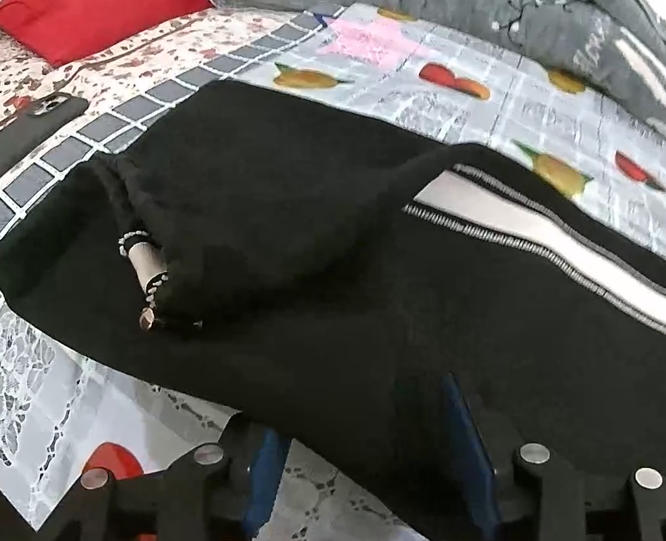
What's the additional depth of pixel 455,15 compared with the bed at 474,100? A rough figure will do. Something like 8 cm.
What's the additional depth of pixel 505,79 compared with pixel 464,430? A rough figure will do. Something like 33 cm.
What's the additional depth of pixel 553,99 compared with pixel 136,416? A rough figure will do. Something like 24 cm.
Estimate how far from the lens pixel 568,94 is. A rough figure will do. Looks like 40 cm.
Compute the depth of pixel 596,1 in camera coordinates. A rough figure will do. Maybe 36 cm.
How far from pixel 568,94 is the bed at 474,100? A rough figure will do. They're about 15 cm apart.
